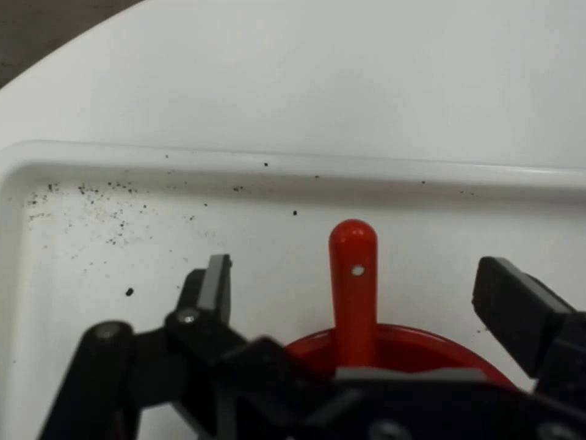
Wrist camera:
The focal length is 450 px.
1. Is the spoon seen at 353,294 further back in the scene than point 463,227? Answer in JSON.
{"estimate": false}
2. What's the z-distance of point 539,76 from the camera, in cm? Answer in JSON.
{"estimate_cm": 28.0}
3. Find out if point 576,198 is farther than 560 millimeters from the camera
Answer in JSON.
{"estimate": false}
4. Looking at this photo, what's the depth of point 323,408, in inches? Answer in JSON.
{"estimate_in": 3.1}
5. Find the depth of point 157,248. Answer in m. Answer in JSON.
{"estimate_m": 0.241}
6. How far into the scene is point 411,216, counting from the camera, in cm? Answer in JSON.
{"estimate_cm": 25.8}
